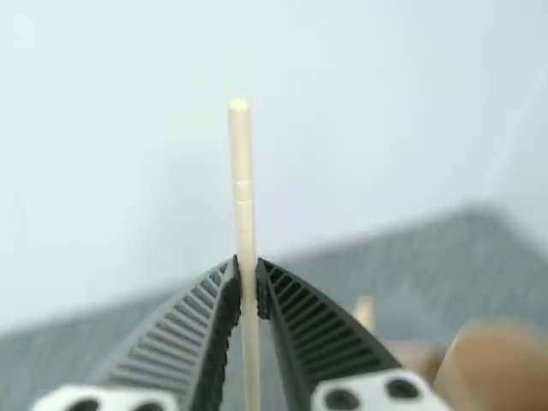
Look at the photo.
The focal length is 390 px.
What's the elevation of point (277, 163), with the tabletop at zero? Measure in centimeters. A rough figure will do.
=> It's 14 cm up.
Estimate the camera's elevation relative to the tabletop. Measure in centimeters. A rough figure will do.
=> The camera is at 39 cm.
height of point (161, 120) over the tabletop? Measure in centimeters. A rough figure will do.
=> Its height is 21 cm.
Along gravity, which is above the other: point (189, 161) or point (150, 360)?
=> It's point (150, 360).
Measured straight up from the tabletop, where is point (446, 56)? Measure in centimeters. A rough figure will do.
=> It's 26 cm up.
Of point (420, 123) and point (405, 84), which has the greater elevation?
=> It's point (405, 84).
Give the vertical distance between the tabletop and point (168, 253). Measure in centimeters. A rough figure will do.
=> Its height is 4 cm.
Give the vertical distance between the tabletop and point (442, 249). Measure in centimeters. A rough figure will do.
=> It's 0 cm up.
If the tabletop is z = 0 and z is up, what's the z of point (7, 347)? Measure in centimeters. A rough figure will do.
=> Its height is 0 cm.
